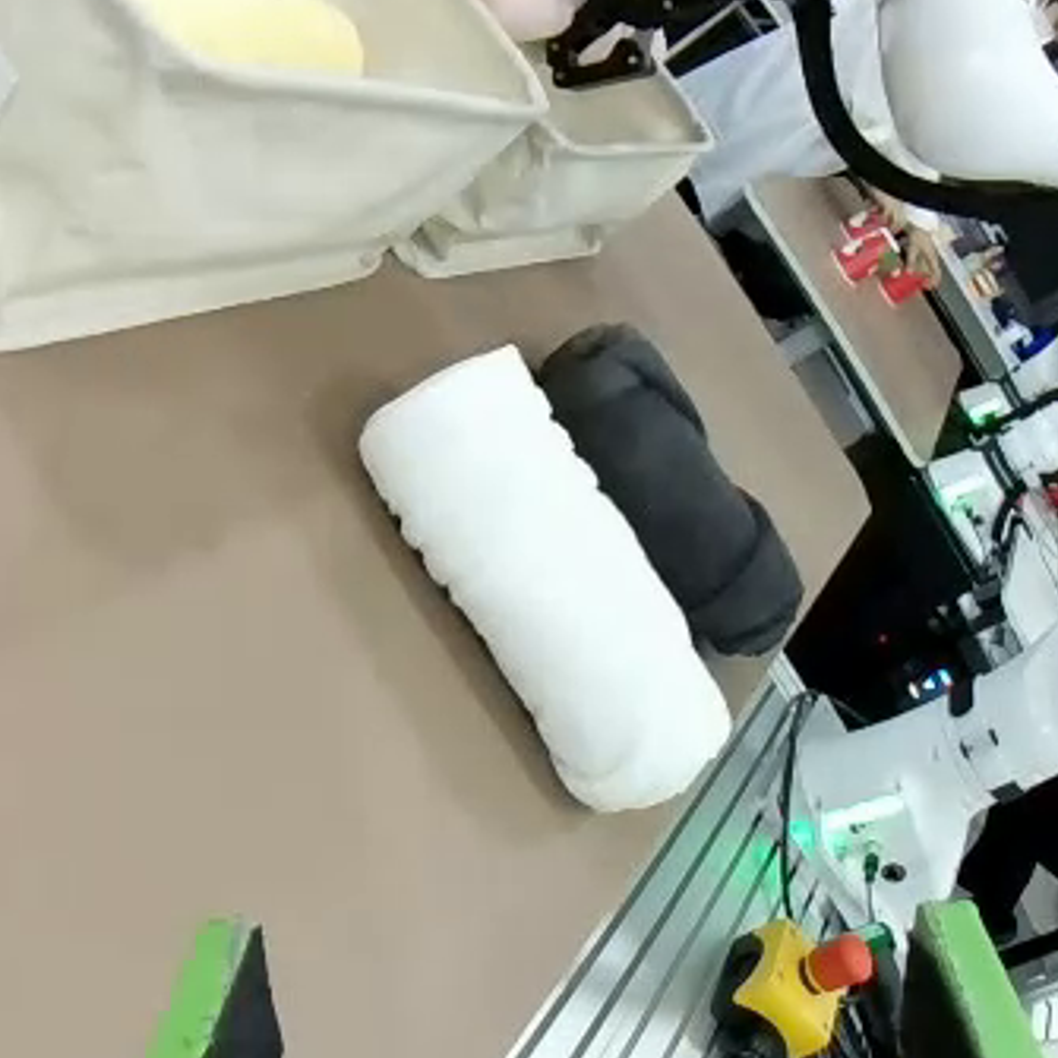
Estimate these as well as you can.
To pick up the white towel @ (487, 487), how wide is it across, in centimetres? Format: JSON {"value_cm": 8.0}
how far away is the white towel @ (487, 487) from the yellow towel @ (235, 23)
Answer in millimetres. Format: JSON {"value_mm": 244}
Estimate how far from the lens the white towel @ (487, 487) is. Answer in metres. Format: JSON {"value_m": 0.479}
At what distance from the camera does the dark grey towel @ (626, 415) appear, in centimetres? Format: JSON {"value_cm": 62.8}
